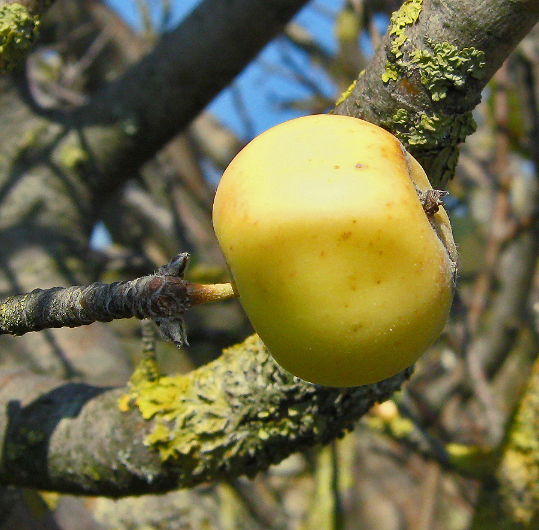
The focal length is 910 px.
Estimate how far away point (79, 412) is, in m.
0.24
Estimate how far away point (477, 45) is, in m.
0.18
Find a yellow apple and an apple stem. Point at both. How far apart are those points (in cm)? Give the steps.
Yellow apple: pixel (335, 249), depth ≈ 16.4 cm
Apple stem: pixel (209, 292), depth ≈ 16.5 cm
Offset across the image ≈ 2.4 cm
Depth offset = 16.5 - 16.4 = 0.1 cm
Distance = √(offset across the image² + depth offset²) = √(2.4² + 0.1²) = 2.4 cm
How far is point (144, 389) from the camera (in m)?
0.23
